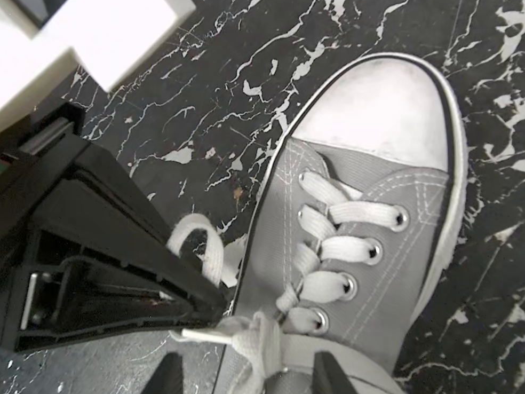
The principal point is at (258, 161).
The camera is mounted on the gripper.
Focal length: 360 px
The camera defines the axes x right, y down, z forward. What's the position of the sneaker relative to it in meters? [0.043, 0.019, 0.143]
